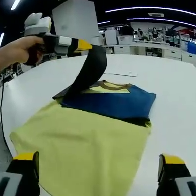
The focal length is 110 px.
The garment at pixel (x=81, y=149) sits 21 centimeters from the camera.
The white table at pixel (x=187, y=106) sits 26 centimeters from the camera.
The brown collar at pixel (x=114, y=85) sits 43 centimeters from the camera.
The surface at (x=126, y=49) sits 217 centimeters from the camera.
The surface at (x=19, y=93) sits 60 centimeters from the camera.
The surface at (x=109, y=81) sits 48 centimeters from the camera.
